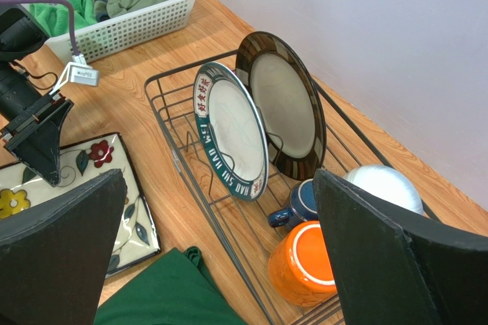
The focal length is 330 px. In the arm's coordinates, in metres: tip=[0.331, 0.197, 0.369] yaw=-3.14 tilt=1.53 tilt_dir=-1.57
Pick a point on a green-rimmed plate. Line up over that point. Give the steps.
Green-rimmed plate: at (233, 137)
Where the gripper would land: (194, 309)
Gap right in the picture ≈ 0.043 m
Gap up in the picture ≈ 0.213 m
Picture right, in the arm's axes = (cos(yaw), sin(yaw)) = (cos(-3.14), sin(-3.14)) = (-1.000, -0.002)
Picture up, in the arm's axes = (-sin(yaw), cos(yaw)) = (0.002, -1.000)
Move = gap right × picture right + gap up × picture up = 0.043 × (-1.000, -0.002) + 0.213 × (0.002, -1.000) = (-0.043, -0.213) m
New position = tip + move = (0.331, 0.197) + (-0.043, -0.213) = (0.288, -0.016) m
Distance to move = √((-0.043)² + (-0.213)²) = 0.217 m
Lined up to begin with (within 0.02 m)? 0.217 ≥ 0.02, so no
